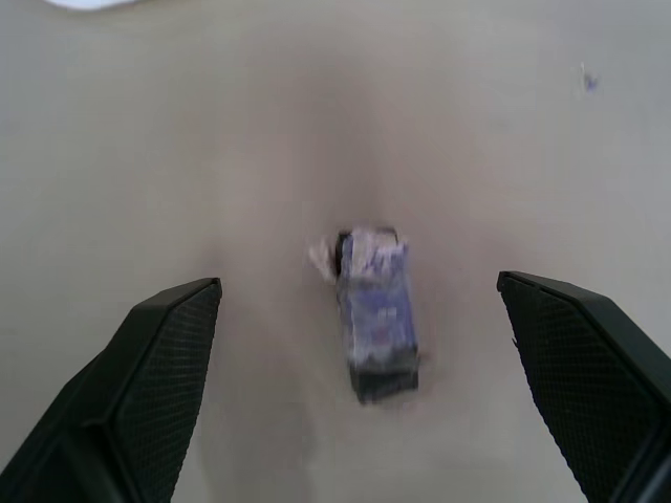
which nearer the surface at [587, 320] or the block located at [374, 313]: surface at [587, 320]
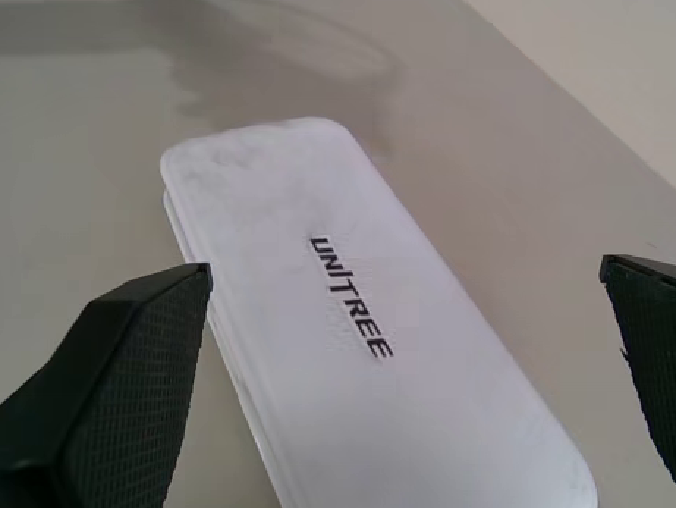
which nearer the surface at [568, 470] or the surface at [521, 77]: surface at [568, 470]
